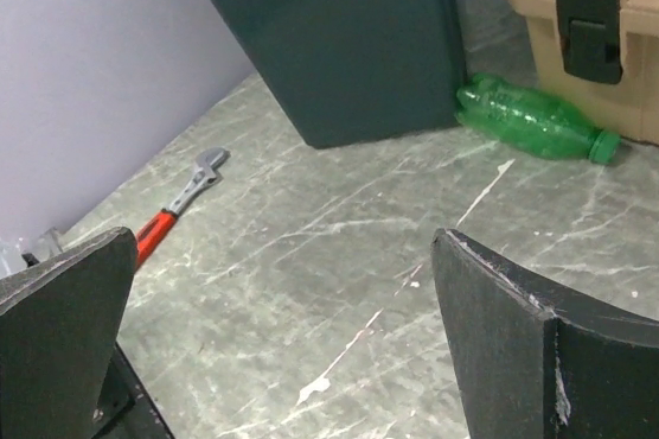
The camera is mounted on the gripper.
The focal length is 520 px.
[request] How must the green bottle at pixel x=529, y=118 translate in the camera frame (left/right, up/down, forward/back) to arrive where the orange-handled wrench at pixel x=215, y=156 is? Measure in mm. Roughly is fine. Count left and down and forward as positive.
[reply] +356, +30, +232
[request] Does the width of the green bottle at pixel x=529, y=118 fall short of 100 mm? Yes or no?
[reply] yes
